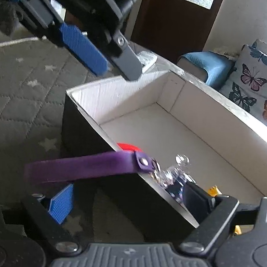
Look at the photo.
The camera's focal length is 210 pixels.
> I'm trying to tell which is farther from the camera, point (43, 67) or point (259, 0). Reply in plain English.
Of point (43, 67) and point (259, 0), the camera is farther from point (259, 0).
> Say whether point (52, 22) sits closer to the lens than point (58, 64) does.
yes
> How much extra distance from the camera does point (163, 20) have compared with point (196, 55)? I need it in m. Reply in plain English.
How much farther point (163, 20) is than point (196, 55) from the camera: 0.938 metres.
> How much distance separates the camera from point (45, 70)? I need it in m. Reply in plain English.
By my estimate, point (45, 70) is 0.346 metres from the camera.
